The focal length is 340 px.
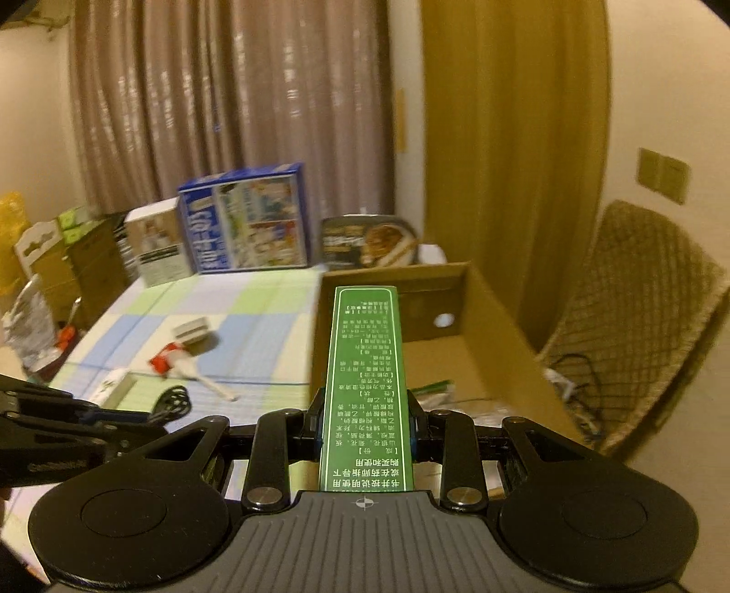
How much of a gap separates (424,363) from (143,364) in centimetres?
48.3

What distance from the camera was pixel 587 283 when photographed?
0.74 metres

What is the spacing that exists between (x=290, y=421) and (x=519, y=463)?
0.07m

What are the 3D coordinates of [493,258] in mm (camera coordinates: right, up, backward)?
(343, 149, -854)

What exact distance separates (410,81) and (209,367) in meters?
0.85

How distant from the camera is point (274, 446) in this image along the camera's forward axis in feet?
0.25

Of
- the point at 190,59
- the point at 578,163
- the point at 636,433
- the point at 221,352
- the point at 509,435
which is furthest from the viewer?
the point at 190,59

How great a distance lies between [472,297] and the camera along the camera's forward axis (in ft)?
1.50

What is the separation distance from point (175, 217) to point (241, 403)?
0.49 m

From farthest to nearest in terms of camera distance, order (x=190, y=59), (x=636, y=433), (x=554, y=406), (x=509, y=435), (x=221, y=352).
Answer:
1. (x=190, y=59)
2. (x=636, y=433)
3. (x=221, y=352)
4. (x=554, y=406)
5. (x=509, y=435)

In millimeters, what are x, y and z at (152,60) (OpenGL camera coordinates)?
(-1055, 1266, -1086)

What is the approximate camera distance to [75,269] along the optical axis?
3.197 feet

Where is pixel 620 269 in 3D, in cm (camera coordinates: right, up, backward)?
(58.5, 10.5, -61.7)

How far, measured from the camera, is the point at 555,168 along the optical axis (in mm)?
706

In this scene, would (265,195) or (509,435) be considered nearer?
(509,435)

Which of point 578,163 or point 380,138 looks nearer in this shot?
point 578,163

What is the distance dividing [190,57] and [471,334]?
5.578 ft

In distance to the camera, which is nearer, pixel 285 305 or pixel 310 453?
pixel 310 453

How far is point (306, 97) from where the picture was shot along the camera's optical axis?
1305 mm

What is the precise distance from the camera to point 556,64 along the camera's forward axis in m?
0.55

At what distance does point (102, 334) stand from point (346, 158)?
4.117 feet

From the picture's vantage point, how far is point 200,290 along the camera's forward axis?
710mm

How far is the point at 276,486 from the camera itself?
6.0cm
